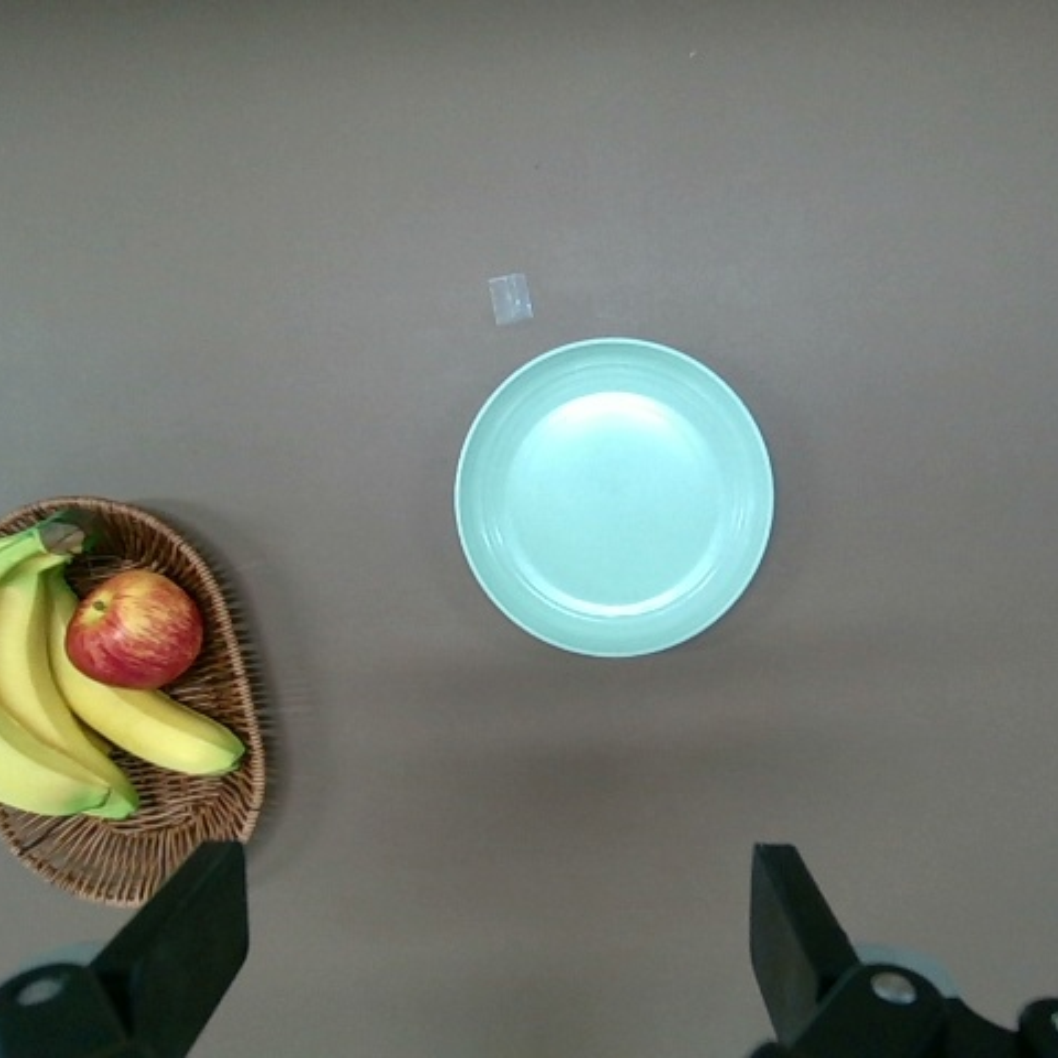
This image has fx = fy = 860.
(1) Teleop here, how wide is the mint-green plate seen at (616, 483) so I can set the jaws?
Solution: 19.7 cm.
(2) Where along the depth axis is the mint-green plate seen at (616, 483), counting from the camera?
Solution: 54.6 cm.
